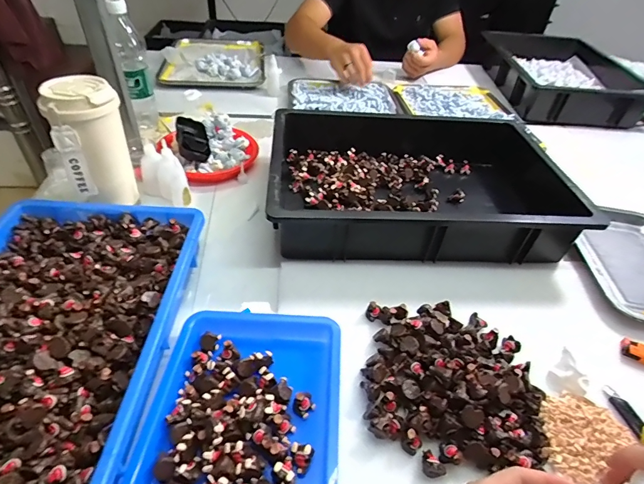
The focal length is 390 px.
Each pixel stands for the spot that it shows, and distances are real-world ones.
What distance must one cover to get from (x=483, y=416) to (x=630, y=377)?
0.659 feet

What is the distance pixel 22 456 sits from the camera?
314 millimetres

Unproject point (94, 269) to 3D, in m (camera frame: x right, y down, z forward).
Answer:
(-0.261, 0.032, 0.450)

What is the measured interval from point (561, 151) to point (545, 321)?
763 mm

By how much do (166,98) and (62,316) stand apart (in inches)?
22.46

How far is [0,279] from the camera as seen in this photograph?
0.438 meters

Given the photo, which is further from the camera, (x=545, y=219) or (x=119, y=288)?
(x=545, y=219)

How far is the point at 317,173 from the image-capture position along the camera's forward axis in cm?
69.0

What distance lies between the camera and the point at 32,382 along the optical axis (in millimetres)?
345

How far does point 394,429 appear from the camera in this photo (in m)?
0.369

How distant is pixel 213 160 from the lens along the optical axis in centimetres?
67.8

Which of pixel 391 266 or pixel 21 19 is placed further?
pixel 21 19

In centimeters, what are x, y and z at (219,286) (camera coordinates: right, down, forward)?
(-13.6, 5.9, 51.8)

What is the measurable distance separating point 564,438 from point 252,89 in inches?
36.11

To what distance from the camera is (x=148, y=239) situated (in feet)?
1.653

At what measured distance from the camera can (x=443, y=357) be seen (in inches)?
15.80

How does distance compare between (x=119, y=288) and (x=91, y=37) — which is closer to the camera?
(x=119, y=288)

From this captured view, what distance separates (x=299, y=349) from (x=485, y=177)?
1.645 feet

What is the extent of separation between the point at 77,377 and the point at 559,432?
457 mm

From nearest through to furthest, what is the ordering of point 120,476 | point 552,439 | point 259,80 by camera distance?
1. point 120,476
2. point 552,439
3. point 259,80

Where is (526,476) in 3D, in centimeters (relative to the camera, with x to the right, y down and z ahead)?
(15.9, 18.1, 30.3)

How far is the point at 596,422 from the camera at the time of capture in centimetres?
38.4

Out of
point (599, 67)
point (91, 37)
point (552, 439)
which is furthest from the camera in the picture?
point (599, 67)
